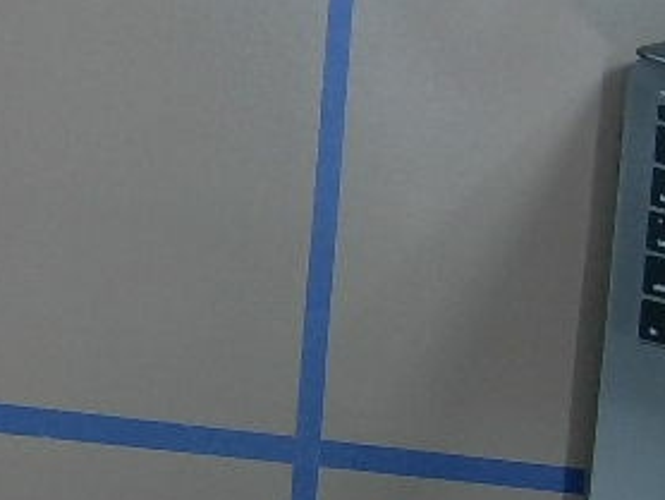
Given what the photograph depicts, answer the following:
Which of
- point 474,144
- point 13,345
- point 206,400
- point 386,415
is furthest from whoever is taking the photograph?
point 474,144

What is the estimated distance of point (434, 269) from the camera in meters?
0.435

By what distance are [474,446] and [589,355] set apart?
0.063 metres

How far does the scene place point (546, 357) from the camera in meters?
0.448

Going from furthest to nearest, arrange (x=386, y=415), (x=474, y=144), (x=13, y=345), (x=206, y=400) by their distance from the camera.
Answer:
(x=474, y=144) > (x=386, y=415) > (x=206, y=400) > (x=13, y=345)

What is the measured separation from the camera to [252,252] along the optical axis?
16.00 inches

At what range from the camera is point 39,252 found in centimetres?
37.5

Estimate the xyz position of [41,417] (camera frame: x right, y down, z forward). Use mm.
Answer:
(-98, 57, 365)

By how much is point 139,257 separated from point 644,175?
21.5 centimetres

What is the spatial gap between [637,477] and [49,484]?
0.756ft

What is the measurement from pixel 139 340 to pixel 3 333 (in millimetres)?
48

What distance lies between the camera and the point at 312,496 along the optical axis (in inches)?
15.70

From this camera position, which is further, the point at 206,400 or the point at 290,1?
the point at 290,1

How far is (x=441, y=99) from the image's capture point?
450 millimetres

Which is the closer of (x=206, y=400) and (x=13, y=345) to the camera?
(x=13, y=345)

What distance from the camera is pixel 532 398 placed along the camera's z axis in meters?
0.442

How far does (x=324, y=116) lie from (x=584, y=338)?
0.137 meters

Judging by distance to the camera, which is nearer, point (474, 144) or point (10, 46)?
point (10, 46)

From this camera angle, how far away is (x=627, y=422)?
1.482 feet

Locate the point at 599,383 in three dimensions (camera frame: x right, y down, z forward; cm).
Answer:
(10.3, 5.3, 45.1)

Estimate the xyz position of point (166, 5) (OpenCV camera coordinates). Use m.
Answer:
(-0.061, -0.090, 0.410)

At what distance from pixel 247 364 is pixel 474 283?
0.099 meters

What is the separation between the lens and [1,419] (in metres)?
0.359
